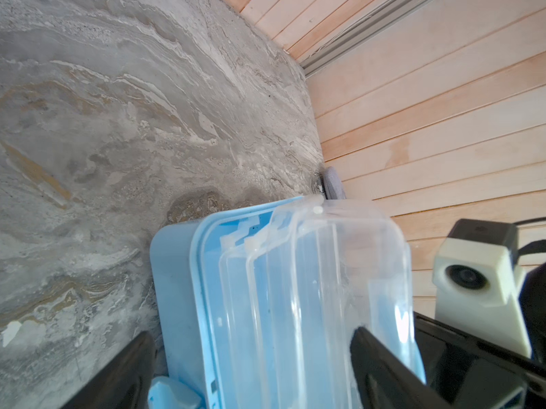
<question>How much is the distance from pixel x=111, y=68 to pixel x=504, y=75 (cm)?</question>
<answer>71 cm</answer>
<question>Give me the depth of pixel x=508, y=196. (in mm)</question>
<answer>534 mm</answer>
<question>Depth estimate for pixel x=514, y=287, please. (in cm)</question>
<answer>15 cm</answer>
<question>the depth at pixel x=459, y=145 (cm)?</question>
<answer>57 cm</answer>
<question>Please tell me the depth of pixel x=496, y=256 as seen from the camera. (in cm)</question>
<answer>15 cm</answer>
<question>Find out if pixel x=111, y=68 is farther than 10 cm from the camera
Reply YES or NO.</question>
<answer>YES</answer>
